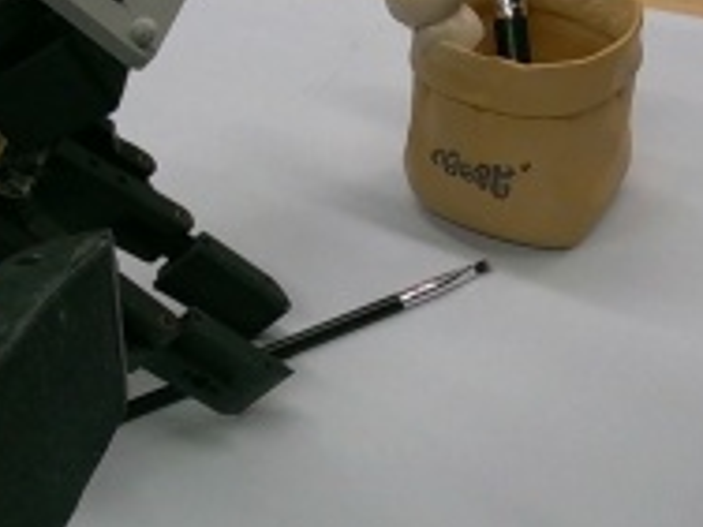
(1) How far does pixel column 555, row 270 lie from the point of view of this shot?
Solution: about 28.6 cm
(2) How far does pixel column 701, row 31 lie from the point of view of this shot?
Solution: about 39.7 cm
(3) How far does pixel column 465, row 147 lie from the point of view of this shot?
Solution: about 27.5 cm
(4) How far does pixel column 315, row 371 lie from the point of view of this shot?
Solution: about 26.6 cm
(5) How far does pixel column 181, row 125 lie from the point of view of this shot?
Solution: about 39.4 cm
(6) How far does pixel column 259, row 57 lie from the point of view of this shot?
Solution: about 43.4 cm
(7) Tell me the distance from the viewpoint to pixel column 282, row 285.
Solution: about 29.8 cm
